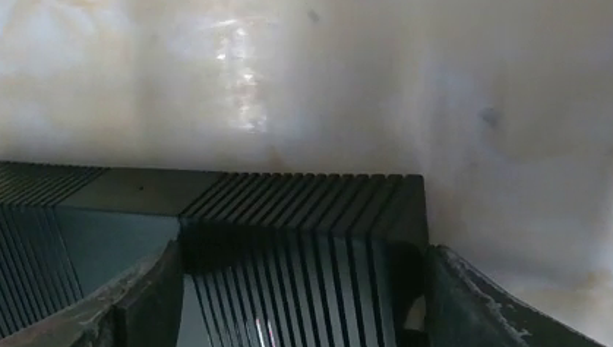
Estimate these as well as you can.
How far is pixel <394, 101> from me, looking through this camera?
Relative to the camera, pixel <394, 101> sits at a depth of 0.140 m.
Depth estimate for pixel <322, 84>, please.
The distance between the lens and pixel <322, 84> is 0.146 m.
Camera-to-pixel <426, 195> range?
The z-distance from the camera to pixel <426, 195> is 0.147 m.
